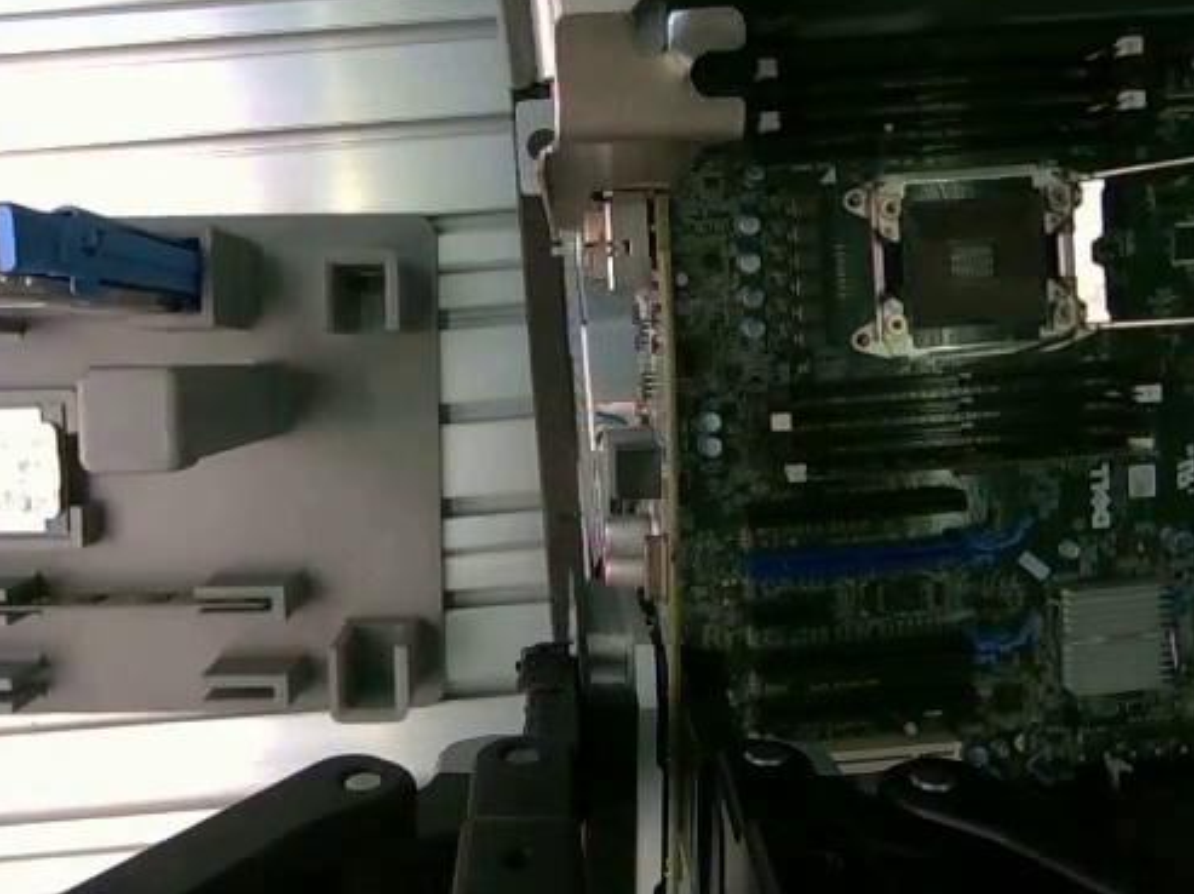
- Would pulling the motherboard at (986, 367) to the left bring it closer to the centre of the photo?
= yes
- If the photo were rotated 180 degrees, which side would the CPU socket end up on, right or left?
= left
